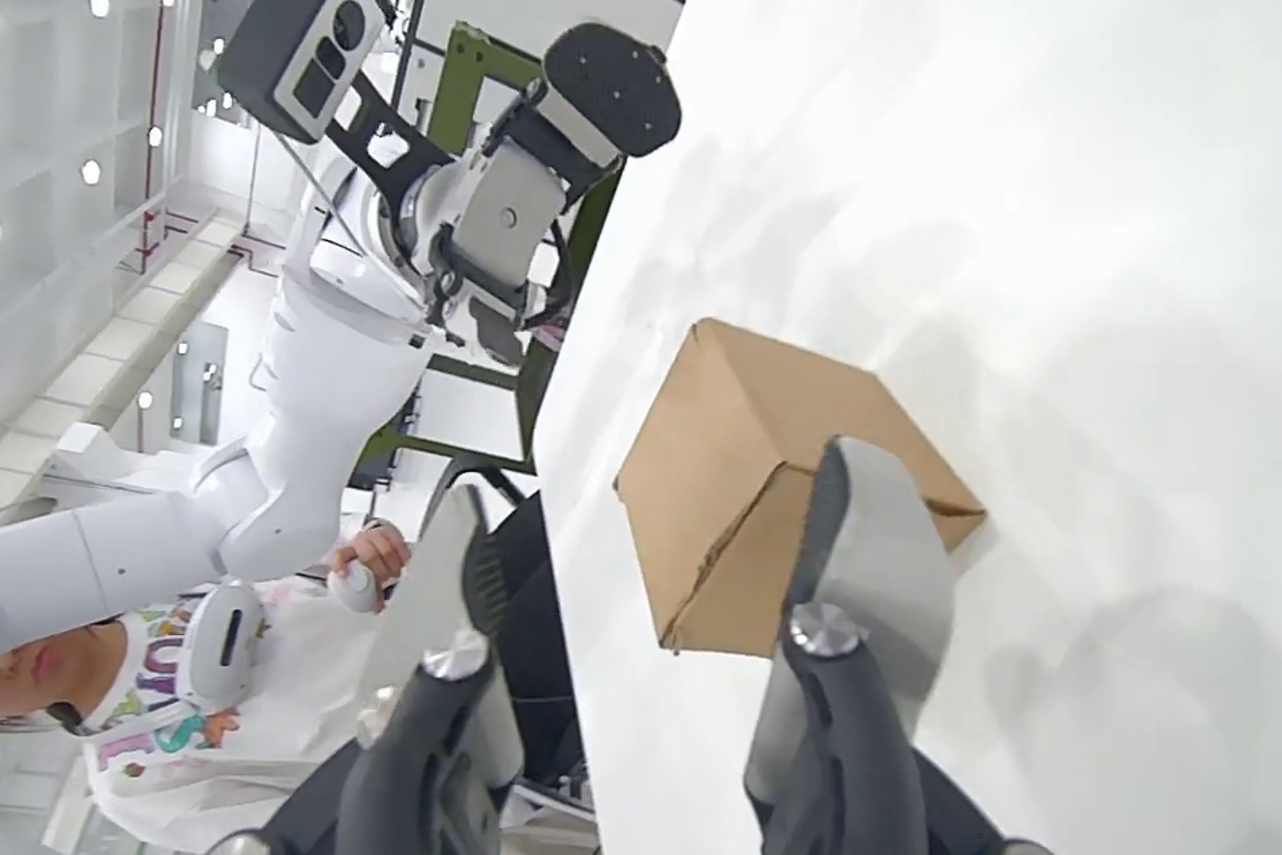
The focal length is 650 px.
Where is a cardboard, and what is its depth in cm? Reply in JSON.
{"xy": [713, 483], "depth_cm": 19.8}
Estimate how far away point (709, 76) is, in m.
0.455
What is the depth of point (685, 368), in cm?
22.7
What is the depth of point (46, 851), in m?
0.361
